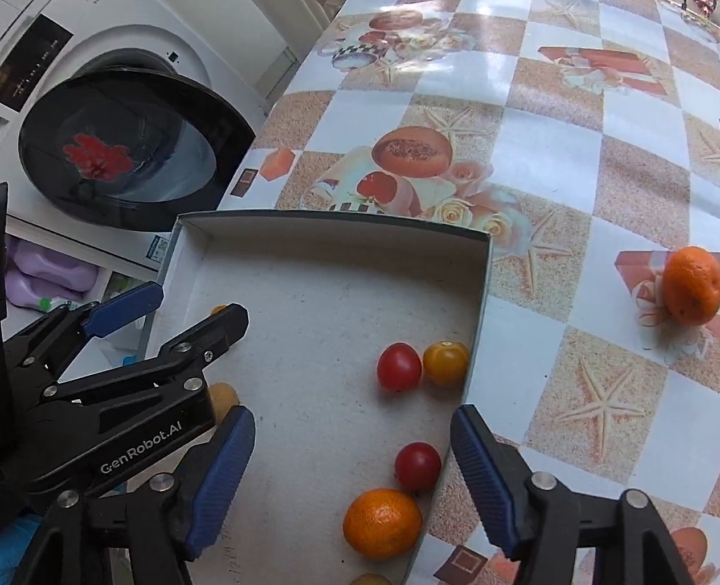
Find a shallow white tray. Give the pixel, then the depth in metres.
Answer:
(338, 230), 0.188 metres

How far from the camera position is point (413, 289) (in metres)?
0.182

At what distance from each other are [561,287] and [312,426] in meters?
0.152

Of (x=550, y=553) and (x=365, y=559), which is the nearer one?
(x=550, y=553)

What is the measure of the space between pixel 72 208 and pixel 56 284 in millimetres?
219

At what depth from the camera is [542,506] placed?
0.061m

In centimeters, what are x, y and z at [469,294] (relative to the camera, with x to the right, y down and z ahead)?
(5.5, 0.0, 17.2)

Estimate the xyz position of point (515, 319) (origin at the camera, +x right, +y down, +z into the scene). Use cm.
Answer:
(7.7, 1.2, 16.2)

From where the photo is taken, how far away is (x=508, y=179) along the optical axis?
18.1 cm

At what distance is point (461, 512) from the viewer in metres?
0.145

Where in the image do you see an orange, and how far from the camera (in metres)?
[381,523], 0.127 metres

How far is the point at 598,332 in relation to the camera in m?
0.144

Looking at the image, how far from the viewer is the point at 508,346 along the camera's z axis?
160 millimetres

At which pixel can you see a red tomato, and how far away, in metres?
(399, 367), 0.156 metres

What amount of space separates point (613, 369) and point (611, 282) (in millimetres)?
44

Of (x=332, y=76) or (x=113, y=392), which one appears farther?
(x=332, y=76)

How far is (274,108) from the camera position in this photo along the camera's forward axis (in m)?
0.273

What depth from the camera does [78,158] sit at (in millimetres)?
415

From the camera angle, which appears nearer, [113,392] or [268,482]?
[113,392]

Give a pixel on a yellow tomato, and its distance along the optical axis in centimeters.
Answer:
(446, 362), 14.9 centimeters

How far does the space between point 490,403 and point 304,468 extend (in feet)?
0.348
